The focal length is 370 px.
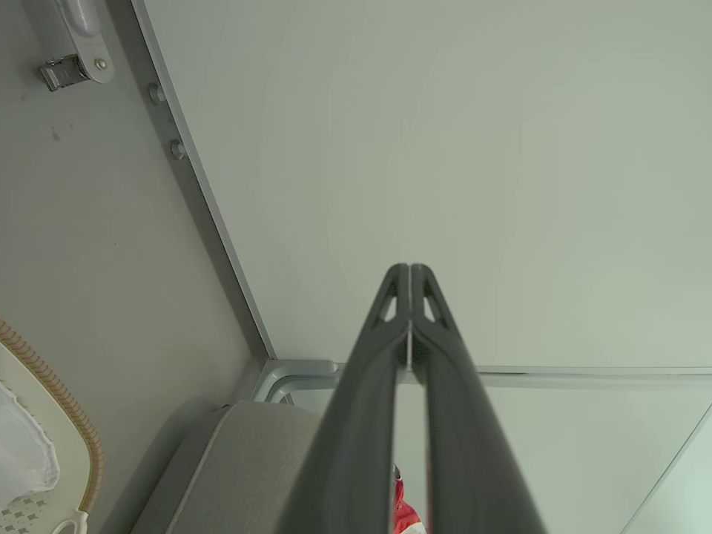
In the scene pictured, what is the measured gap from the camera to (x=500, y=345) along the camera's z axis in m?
0.83

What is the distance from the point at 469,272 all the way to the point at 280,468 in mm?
488

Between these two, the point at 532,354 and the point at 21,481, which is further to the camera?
the point at 532,354

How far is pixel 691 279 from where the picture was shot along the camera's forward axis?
0.62m

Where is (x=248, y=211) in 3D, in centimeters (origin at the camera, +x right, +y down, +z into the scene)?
(-20.6, -11.1, 73.2)

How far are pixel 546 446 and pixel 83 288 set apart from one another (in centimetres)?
117.1

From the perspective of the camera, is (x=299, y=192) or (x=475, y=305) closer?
(x=299, y=192)

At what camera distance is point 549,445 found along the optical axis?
1010mm

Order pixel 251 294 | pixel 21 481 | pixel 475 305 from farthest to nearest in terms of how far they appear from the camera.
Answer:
pixel 251 294 → pixel 475 305 → pixel 21 481

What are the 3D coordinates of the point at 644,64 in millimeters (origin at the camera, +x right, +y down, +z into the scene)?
(402, -284, 440)

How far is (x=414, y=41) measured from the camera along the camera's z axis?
0.50 meters

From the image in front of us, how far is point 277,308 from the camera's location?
88.3 cm

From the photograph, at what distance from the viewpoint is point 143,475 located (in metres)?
0.67

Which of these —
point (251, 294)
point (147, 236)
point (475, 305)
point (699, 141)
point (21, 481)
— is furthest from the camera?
point (251, 294)

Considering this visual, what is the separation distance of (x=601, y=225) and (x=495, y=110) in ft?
0.95

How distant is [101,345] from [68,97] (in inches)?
14.32

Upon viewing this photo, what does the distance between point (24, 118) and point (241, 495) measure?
0.60 m

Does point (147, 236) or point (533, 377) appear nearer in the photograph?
point (147, 236)

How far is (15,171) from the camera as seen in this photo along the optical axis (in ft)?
1.54

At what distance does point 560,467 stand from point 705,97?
3.583ft

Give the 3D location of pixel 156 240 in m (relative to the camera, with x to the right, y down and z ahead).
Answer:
(-0.360, -0.050, 0.700)

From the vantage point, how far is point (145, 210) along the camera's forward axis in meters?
0.67

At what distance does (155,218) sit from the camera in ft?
2.28
